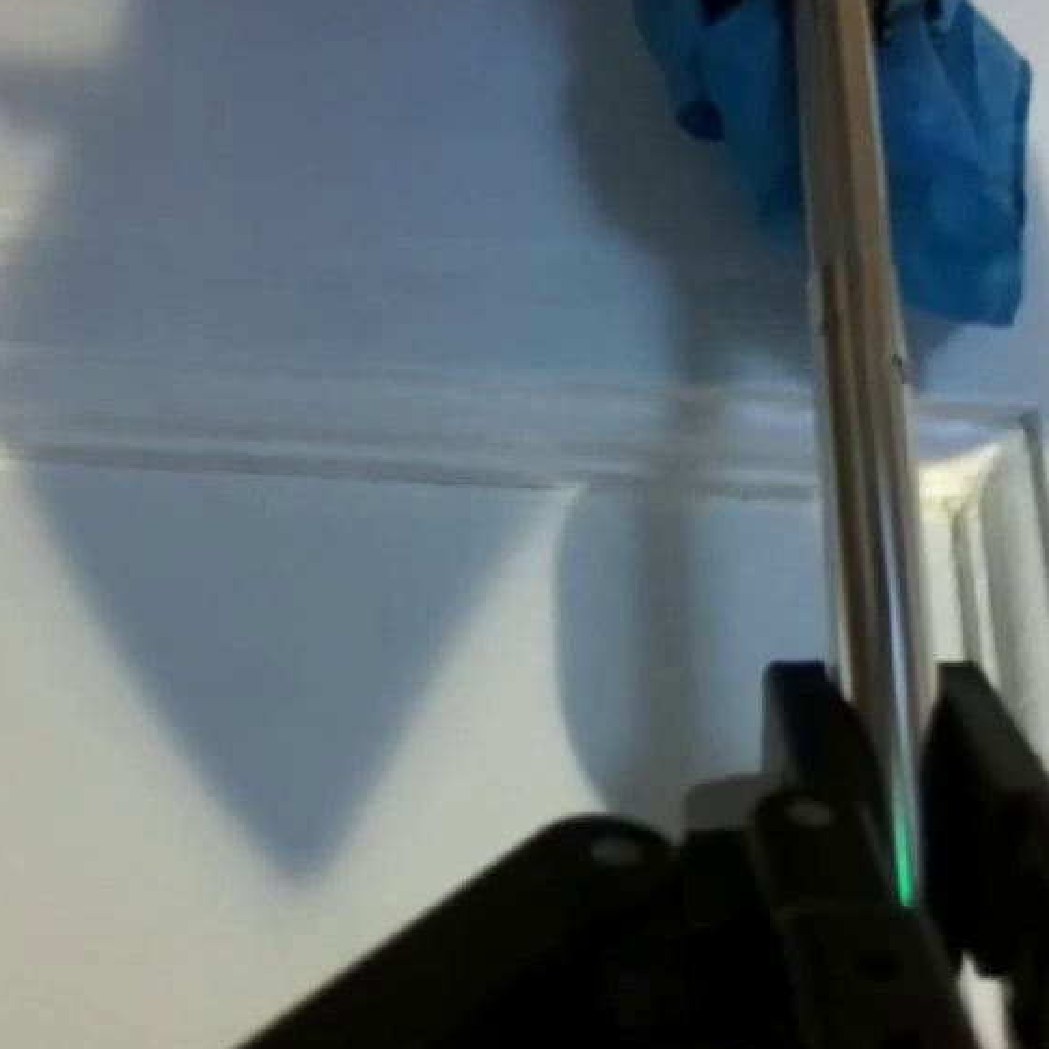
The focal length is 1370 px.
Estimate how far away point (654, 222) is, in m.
0.246
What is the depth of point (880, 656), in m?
0.158
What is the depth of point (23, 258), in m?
0.233
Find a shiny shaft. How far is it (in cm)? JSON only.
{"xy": [871, 520], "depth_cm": 16.4}
